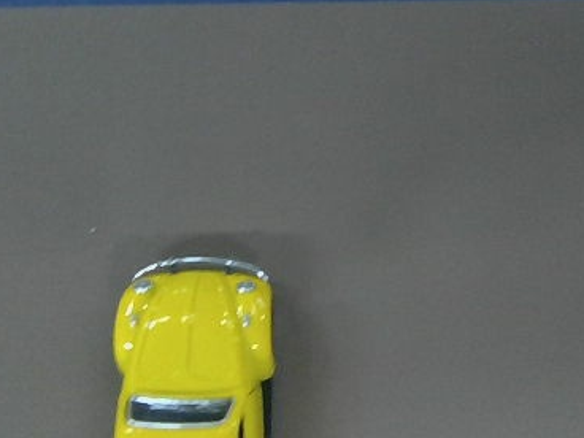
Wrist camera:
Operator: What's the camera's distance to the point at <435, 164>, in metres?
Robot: 0.223 metres
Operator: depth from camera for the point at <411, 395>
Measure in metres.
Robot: 0.219 metres
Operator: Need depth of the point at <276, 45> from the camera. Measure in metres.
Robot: 0.227 metres
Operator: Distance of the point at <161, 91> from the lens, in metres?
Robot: 0.228 metres
